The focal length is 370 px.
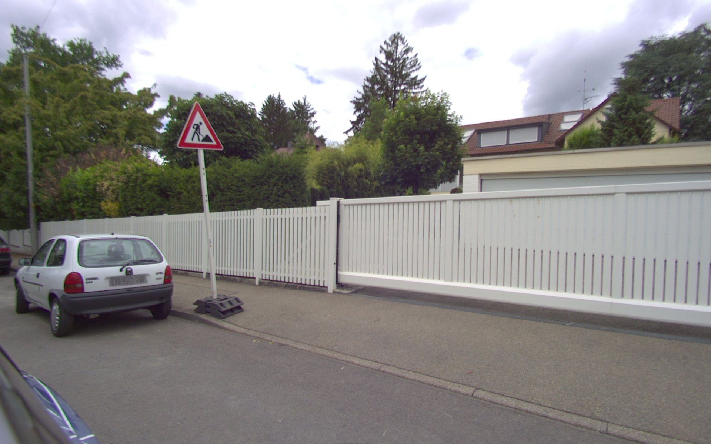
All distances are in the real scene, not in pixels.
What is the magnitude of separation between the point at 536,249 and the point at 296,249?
4.40 m

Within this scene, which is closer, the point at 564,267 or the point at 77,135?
the point at 564,267

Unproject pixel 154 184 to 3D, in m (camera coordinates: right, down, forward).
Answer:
(-6.13, -1.10, 11.63)

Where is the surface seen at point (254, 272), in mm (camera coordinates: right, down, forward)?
(-2146, 1130, 8283)

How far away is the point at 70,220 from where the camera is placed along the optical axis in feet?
53.2

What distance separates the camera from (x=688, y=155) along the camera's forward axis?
8.53 metres

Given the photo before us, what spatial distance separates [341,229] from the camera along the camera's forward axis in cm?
699

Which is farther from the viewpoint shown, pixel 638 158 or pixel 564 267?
pixel 638 158

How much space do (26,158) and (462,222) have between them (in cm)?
2317

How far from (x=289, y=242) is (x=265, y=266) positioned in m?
0.97

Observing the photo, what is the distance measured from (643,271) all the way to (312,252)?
200 inches

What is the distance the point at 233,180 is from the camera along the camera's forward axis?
32.3 ft

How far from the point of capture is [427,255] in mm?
5954

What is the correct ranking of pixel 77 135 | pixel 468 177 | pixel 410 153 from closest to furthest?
pixel 468 177 → pixel 410 153 → pixel 77 135

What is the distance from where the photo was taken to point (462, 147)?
15.8 meters

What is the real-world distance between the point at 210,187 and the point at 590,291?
957 centimetres

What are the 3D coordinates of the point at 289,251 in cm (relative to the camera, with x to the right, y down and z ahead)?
(-126, 63, 765)

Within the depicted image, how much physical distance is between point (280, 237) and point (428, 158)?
9.57 m

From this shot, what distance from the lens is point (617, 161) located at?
30.6 feet

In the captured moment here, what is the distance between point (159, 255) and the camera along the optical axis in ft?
19.7

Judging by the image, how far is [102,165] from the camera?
563 inches

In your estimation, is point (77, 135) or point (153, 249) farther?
point (77, 135)

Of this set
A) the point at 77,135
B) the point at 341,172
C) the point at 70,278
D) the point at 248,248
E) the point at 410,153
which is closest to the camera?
the point at 70,278
